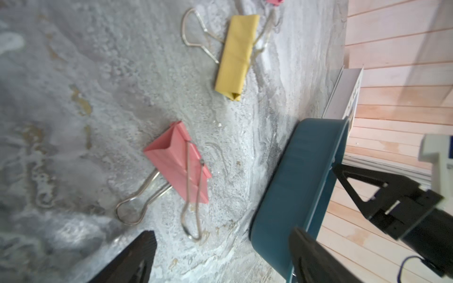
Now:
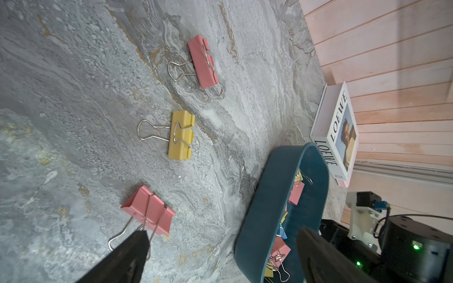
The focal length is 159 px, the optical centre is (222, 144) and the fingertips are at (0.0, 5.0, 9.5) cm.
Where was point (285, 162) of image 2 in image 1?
[321, 136]
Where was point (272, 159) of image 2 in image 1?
[301, 131]
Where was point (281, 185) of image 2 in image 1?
[318, 161]
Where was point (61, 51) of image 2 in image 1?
out of view
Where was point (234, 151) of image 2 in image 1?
[272, 111]
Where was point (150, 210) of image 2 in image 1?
[190, 163]
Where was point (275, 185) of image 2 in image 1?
[309, 160]
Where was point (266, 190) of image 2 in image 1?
[296, 165]
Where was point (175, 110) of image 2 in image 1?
[235, 16]
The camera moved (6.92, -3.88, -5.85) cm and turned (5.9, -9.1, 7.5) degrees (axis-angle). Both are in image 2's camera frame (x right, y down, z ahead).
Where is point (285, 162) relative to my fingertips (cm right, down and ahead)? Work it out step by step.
Same point in image 1: (321, 136)
Lens distortion: small
With the camera's turn undone = (321, 136) rotated by (-5.9, 9.1, -7.5) degrees = (359, 136)
Disparity in x = 359 - 285 = 74 px
Pixels from centre = 359 - 222 = 137 px
Depth = (focal length × move right - pixels from centre × move ahead) / disparity = (159 × 6.92 - 137 × (-5.85)) / 74 = (1100.28 - (-801.45)) / 74 = 1901.73 / 74 = 25.7 cm
Right of the camera ≈ 10.2 cm
Down from the camera ≈ 2.7 cm
Offset = (right, down, depth) - fingertips = (10.2, 2.7, 25.7) - (0.0, 5.0, 9.5) = (10.2, -2.3, 16.2) cm
Between the fingers? no
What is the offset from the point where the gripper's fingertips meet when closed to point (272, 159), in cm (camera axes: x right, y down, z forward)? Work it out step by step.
Same point in image 1: (301, 131)
Lens distortion: small
With the camera's turn undone = (301, 131) rotated by (-5.9, 9.1, -7.5) degrees = (333, 134)
Disparity in x = 333 - 272 = 61 px
Pixels from centre = 333 - 222 = 111 px
Depth = (focal length × move right - pixels from centre × move ahead) / disparity = (159 × 6.92 - 111 × (-5.85)) / 61 = (1100.28 - (-649.35)) / 61 = 1749.63 / 61 = 28.7 cm
Right of the camera ≈ 9.0 cm
Down from the camera ≈ 2.5 cm
Offset = (right, down, depth) - fingertips = (9.0, 2.5, 28.7) - (0.0, 5.0, 9.5) = (9.0, -2.5, 19.2) cm
Between the fingers? no
